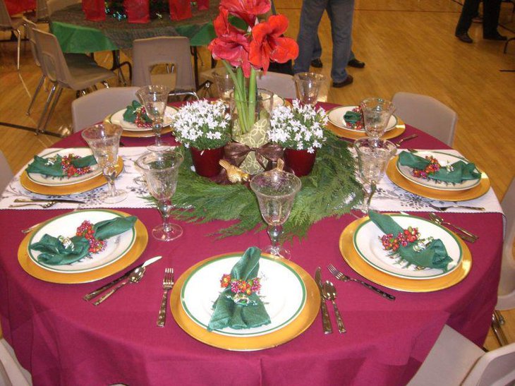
real distance the white dinner plate seen at 271,293 to the silver knife seen at 118,279 = 0.35 m
distance between the wine glass seen at 162,188 and the spot at pixel 44,310 = 0.40 m
the gold charger plate seen at 247,341 z-depth = 1.56 m
